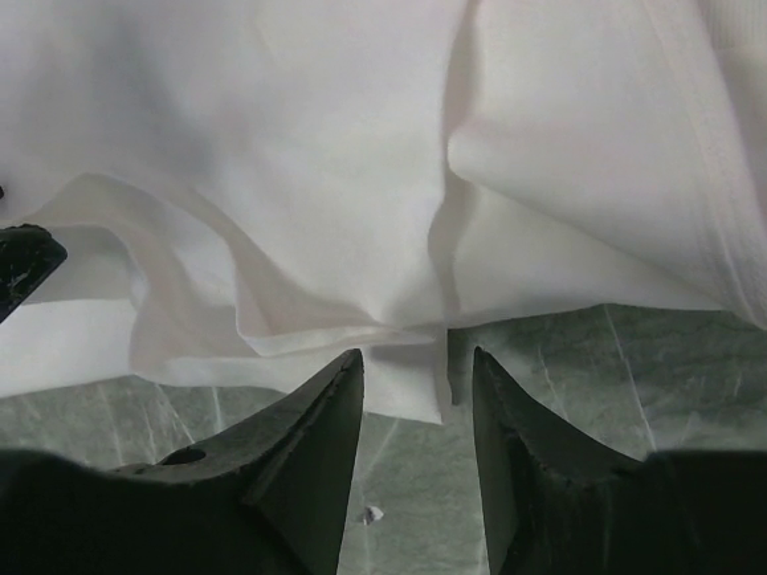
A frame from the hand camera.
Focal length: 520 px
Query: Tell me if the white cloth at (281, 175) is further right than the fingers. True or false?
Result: False
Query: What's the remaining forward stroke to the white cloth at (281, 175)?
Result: Around 4.6 centimeters
